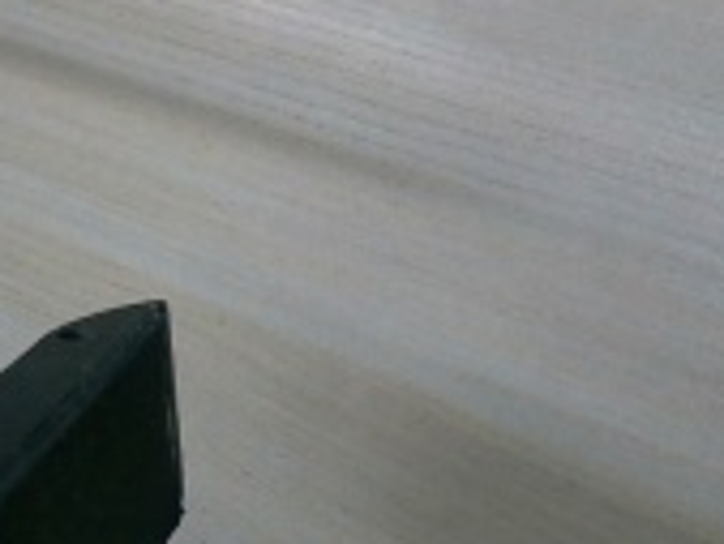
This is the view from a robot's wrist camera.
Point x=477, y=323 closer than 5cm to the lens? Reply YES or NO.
NO
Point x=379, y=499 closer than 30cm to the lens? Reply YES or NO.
YES
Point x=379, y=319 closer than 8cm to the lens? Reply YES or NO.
NO
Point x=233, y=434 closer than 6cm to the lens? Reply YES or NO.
NO
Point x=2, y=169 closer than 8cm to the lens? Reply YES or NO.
NO
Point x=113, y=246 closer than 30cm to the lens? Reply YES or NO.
YES
